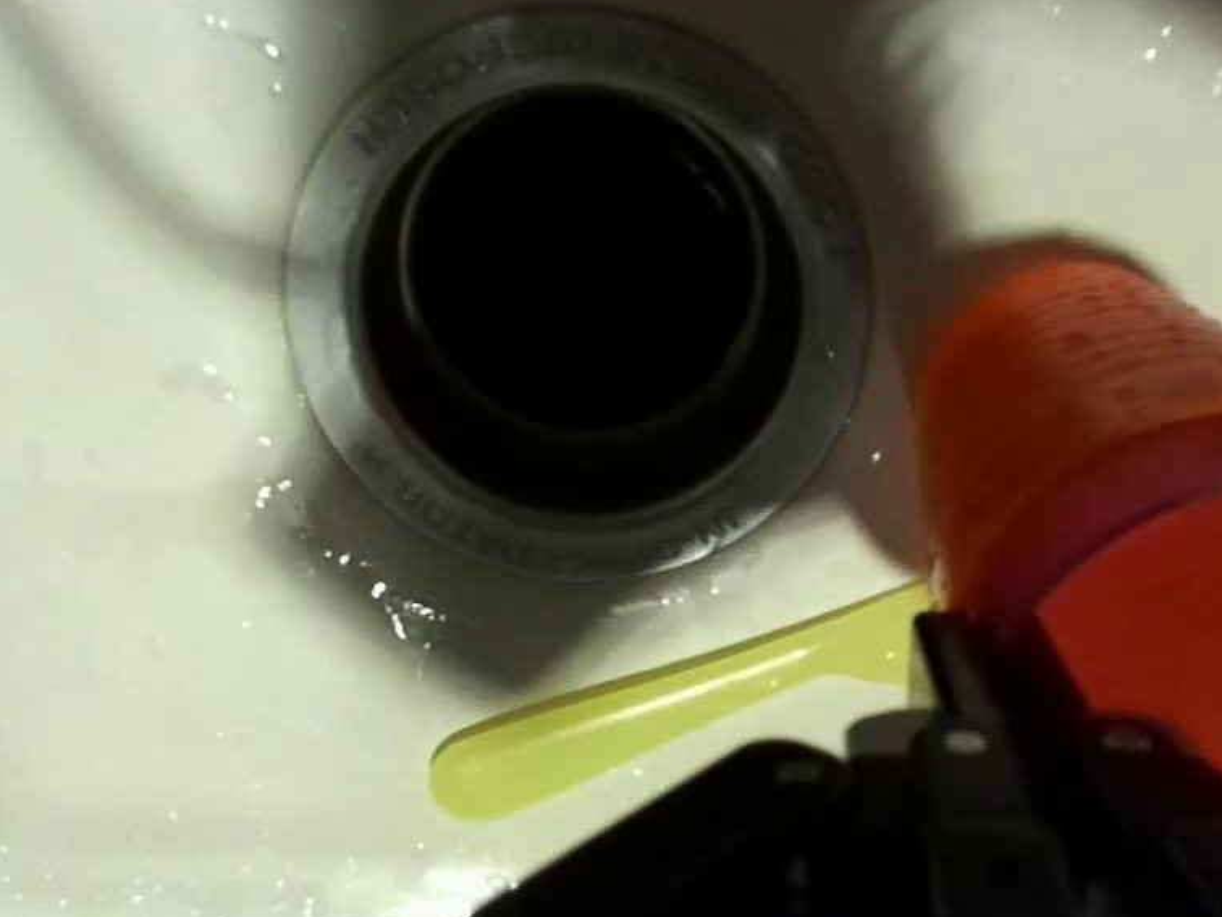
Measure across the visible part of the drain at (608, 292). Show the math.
True size ≈ 11.1 cm
Endpoints: (288, 292), (868, 292)
Size in the image = 868 - 288 = 580 px
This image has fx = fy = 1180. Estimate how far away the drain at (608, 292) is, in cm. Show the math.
Depth = focal length * true size / size in the image = 1180 * 11.1 / 580 = 22.6 cm
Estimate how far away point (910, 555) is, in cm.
26.6
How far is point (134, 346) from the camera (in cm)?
22.0
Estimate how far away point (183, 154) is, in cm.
20.7
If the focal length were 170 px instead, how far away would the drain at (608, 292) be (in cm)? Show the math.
Depth = focal length * true size / size in the image = 170 * 11.1 / 580 = 3.3 cm
